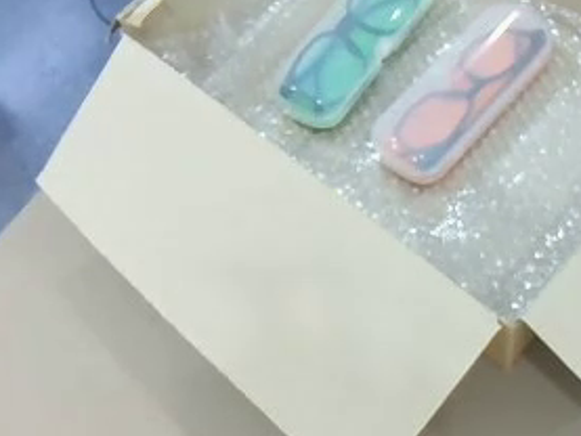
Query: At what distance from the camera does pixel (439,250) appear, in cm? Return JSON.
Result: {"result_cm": 50.8}
